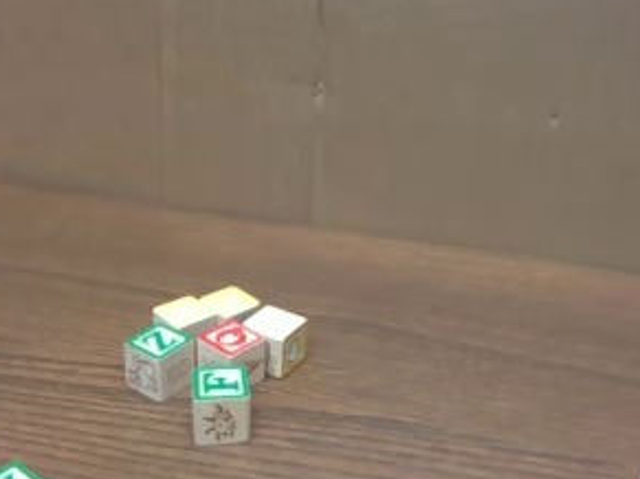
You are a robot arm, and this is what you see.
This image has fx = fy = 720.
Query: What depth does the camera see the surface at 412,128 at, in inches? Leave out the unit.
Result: 23.8
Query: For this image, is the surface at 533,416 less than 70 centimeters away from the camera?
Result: Yes
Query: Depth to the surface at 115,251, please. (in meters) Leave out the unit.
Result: 0.591
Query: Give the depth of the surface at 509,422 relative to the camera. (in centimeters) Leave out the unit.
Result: 41.4
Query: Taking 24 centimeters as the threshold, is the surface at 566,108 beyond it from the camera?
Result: Yes
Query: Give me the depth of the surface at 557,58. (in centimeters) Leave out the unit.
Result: 55.3
